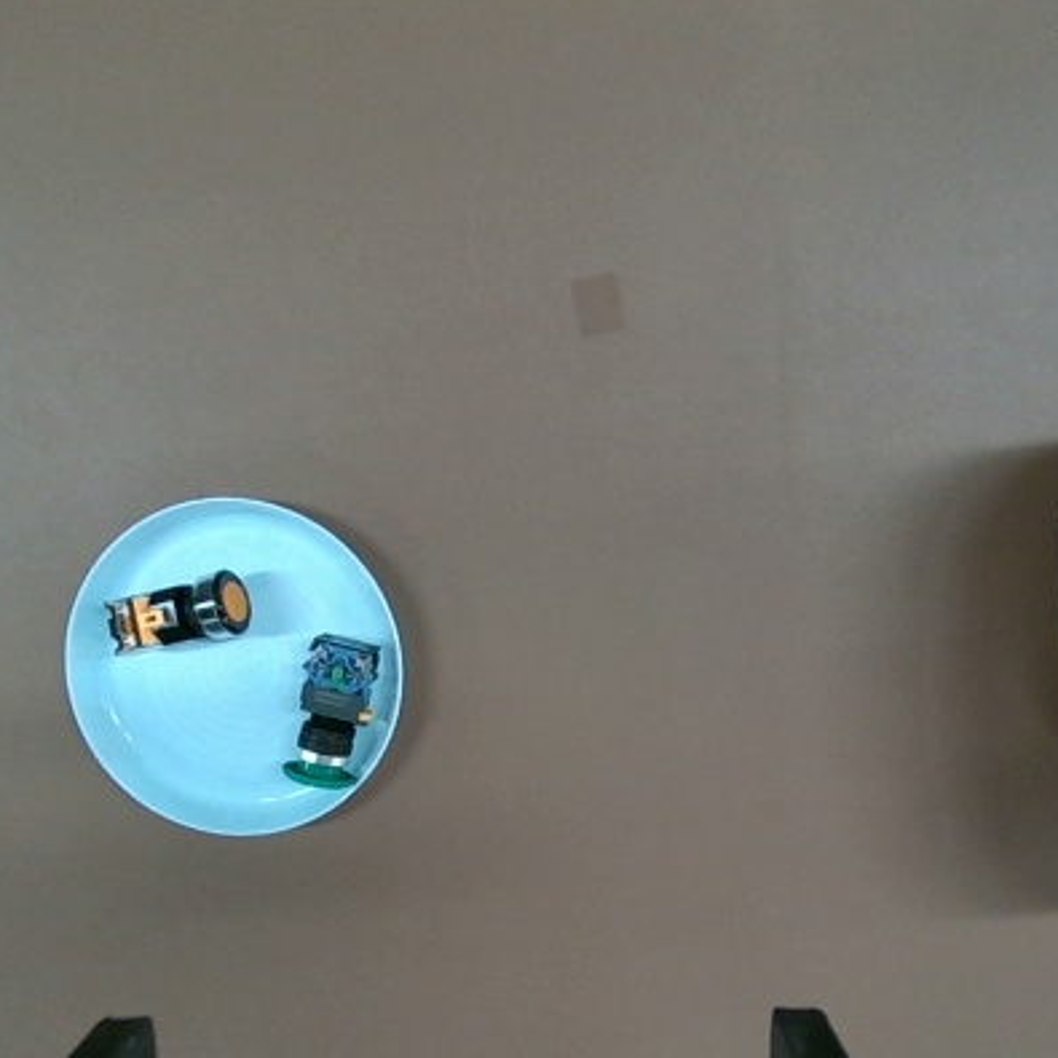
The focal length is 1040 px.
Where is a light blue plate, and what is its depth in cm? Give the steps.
Position in the image: (191, 724)
Endpoints: (118, 782), (349, 551)
Apparent size = sqrt((349 - 118)^2 + (782 - 551)^2) = 327 px
Actual size ≈ 18.4 cm
Distance from the camera = focal length * actual size / apparent size = 1040 * 18.4 / 327 = 58.5 cm
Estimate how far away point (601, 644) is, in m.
0.57
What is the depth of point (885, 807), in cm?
57.1
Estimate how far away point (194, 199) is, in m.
0.55
